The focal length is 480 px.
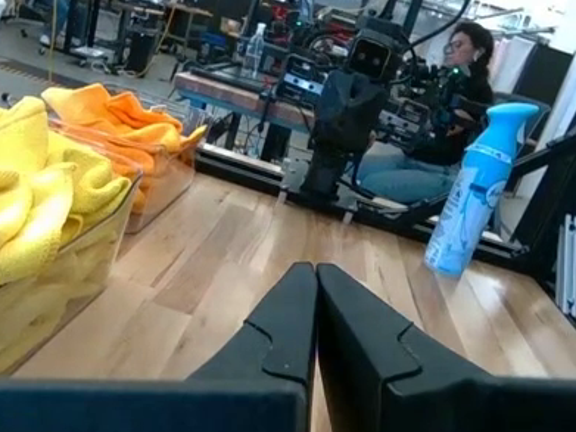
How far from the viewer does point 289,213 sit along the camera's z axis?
721 millimetres

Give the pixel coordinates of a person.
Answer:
(457, 75)

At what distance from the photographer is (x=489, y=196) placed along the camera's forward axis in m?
0.624

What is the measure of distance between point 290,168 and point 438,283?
328mm

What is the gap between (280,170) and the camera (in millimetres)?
852

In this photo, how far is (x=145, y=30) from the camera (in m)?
4.280

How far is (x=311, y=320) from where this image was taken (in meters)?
0.076

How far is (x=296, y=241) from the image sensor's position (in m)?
0.634

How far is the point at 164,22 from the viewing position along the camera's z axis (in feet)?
13.964

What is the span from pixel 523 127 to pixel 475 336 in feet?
0.900

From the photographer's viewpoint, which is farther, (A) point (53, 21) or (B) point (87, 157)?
(A) point (53, 21)

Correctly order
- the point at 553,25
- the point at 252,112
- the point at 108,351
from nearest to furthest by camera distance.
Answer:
1. the point at 108,351
2. the point at 252,112
3. the point at 553,25

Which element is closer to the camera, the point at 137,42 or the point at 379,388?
the point at 379,388

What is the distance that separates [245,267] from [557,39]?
175.31 inches

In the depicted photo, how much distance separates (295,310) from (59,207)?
24.1cm

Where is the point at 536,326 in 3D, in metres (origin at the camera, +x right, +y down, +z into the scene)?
(0.310, 0.137, 0.602)

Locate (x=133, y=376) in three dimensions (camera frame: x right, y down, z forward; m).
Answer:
(-0.107, 0.111, 0.329)

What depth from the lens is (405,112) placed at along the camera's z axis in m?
0.630
